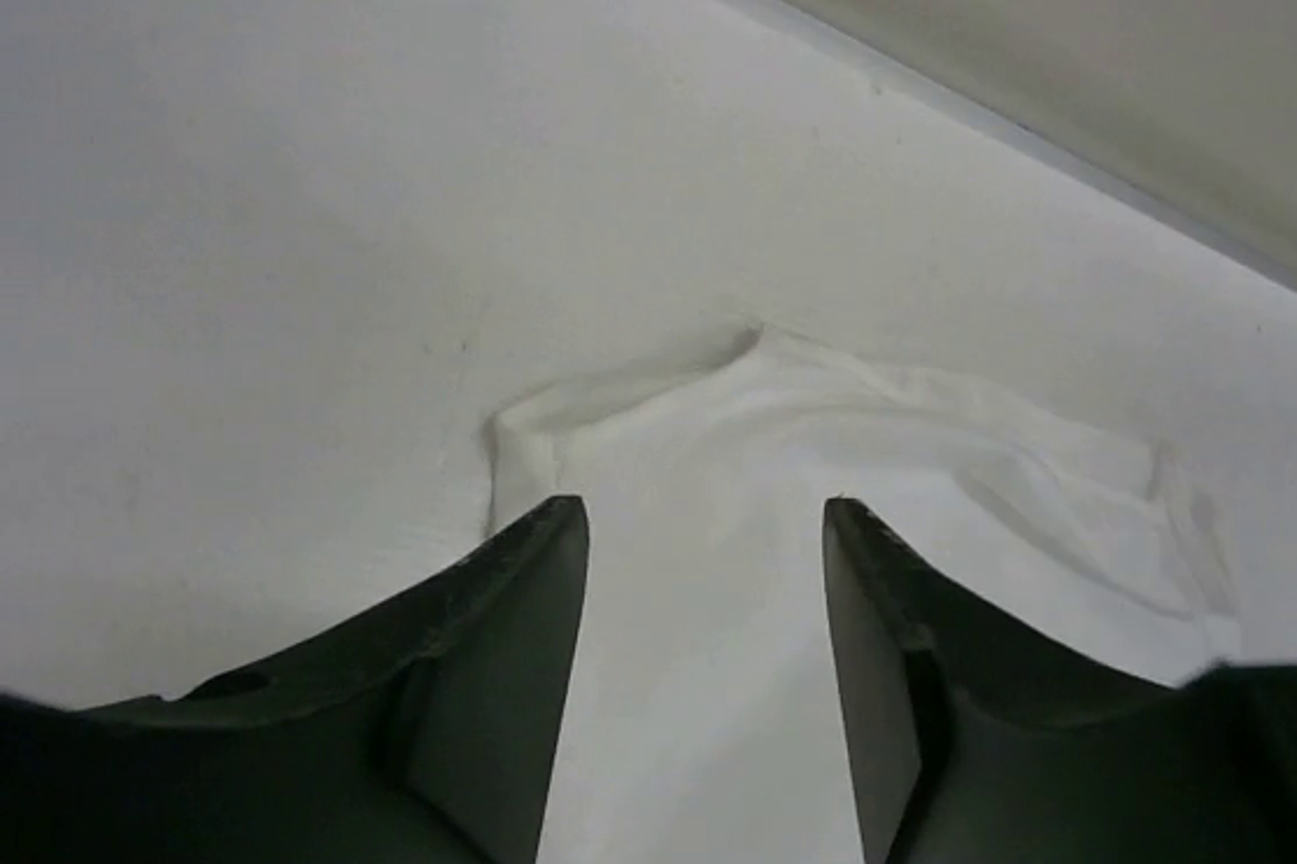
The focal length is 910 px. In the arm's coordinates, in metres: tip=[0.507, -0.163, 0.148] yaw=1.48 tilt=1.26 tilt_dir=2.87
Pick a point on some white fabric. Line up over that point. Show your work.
White fabric: at (702, 834)
Going straight down, the gripper lands at: (494, 608)
Gap right in the picture ≈ 0.067 m
Gap up in the picture ≈ -0.063 m
Picture right, in the arm's axes = (cos(yaw), sin(yaw)) = (cos(1.48), sin(1.48)) = (0.091, 0.996)
Picture up, in the arm's axes = (-sin(yaw), cos(yaw)) = (-0.996, 0.091)
Move = gap right × picture right + gap up × picture up = 0.067 × (0.091, 0.996) + (-0.063) × (-0.996, 0.091) = (0.069, 0.061) m
Goal = tip + move = (0.507, -0.163) + (0.069, 0.061) = (0.576, -0.102) m
Length of the move = √(0.069² + 0.061²) = 0.092 m
Lined up before moving (within 0.02 m)? 0.092 ≥ 0.02, so no
